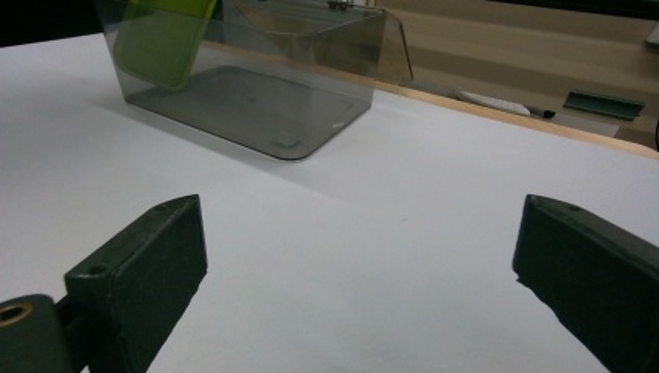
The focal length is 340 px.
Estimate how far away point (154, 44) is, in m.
0.28
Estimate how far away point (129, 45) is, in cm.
29.5
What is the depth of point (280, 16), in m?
0.40
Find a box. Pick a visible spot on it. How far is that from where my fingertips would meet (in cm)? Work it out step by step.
Where the fingertips would meet: at (355, 205), depth ≈ 11.2 cm
Box: at (255, 69), depth ≈ 23.9 cm
Forward = object depth − fingertip depth = 23.9 − 11.2 = 12.7 cm
Right of the fingertips ≈ -6.1 cm
Down from the fingertips ≈ -8.9 cm
Straight-line distance = √(forward² + right² + down²) = √(12.7² + (-6.1)² + (-8.9)²) = 16.7 cm
